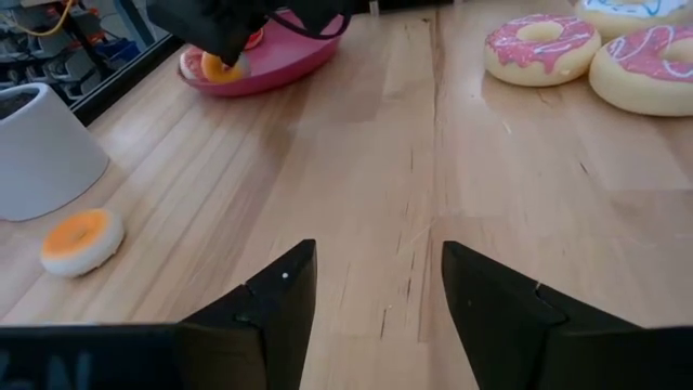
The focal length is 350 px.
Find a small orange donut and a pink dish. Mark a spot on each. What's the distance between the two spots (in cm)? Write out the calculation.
Small orange donut: pixel (214, 74), depth ≈ 33.7 cm
Pink dish: pixel (292, 47), depth ≈ 42.3 cm
Offset in the image plane ≈ 8.8 cm
Depth offset = 42.3 − 33.7 = 8.6 cm
Distance = √(offset in the image plane² + depth offset²) = √(8.8² + 8.6²) = 12.3 cm
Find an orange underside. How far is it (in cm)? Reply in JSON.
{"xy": [78, 232], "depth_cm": 22.8}
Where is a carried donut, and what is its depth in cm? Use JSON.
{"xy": [543, 47], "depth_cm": 25.6}
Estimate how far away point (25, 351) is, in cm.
3.5
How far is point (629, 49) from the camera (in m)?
0.230
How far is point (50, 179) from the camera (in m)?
0.277
